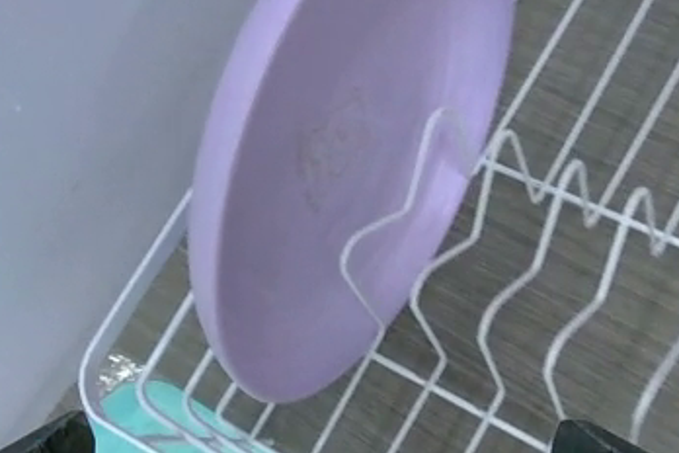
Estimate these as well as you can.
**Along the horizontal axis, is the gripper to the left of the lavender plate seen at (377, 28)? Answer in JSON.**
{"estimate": true}

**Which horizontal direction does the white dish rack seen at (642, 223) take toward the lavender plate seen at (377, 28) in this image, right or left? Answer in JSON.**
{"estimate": "left"}

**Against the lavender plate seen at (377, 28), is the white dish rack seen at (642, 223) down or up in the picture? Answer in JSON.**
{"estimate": "down"}

